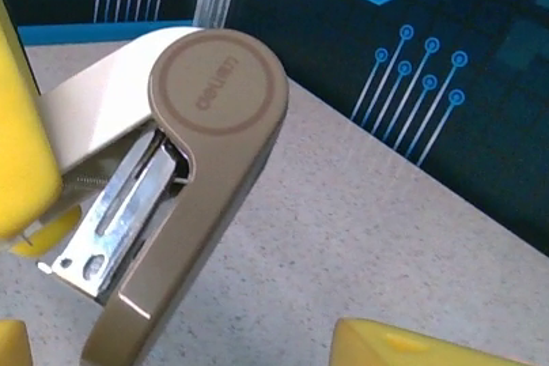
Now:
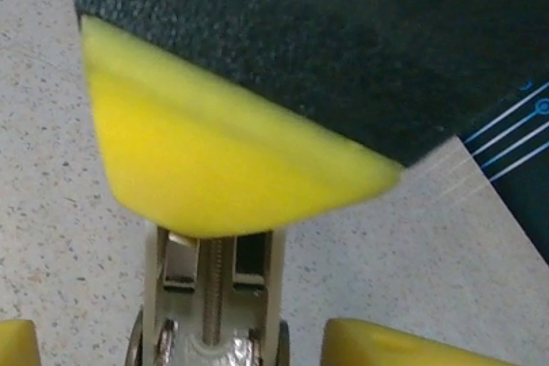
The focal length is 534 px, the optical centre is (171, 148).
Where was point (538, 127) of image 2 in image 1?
[434, 101]
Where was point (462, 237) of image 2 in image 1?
[398, 228]
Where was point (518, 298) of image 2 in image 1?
[471, 264]
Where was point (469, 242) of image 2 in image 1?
[406, 231]
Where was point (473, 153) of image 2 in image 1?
[394, 146]
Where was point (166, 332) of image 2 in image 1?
moved
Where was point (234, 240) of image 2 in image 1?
moved
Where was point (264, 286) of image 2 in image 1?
moved
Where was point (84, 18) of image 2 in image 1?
moved
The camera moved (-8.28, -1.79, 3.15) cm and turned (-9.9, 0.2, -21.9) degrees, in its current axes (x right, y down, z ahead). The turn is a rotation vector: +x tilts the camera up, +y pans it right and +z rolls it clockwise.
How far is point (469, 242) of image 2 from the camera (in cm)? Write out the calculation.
Match in image 1: (406, 231)
Lens distortion: small
Corrected for the turn = (406, 231) rotated by (9.9, -0.2, 21.9) degrees = (368, 219)
Disparity in x = 368 - 469 = -101 px
Pixels from centre = 368 - 171 = 197 px
Depth = (focal length × move right - pixels from centre × move ahead) / disparity = (534 × (-8.28) - 197 × 3.15) / (-101) = (-4421.52 - 620.55) / (-101) = -5042.07 / (-101) = 49.9 cm
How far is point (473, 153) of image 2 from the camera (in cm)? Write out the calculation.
Match in image 1: (394, 146)
Lens distortion: small
Corrected for the turn = (394, 146) rotated by (9.9, -0.2, 21.9) degrees = (394, 139)
Disparity in x = 394 - 473 = -79 px
Pixels from centre = 394 - 171 = 223 px
Depth = (focal length × move right - pixels from centre × move ahead) / disparity = (534 × (-8.28) - 223 × 3.15) / (-79) = (-4421.52 - 702.45) / (-79) = -5123.97 / (-79) = 64.9 cm
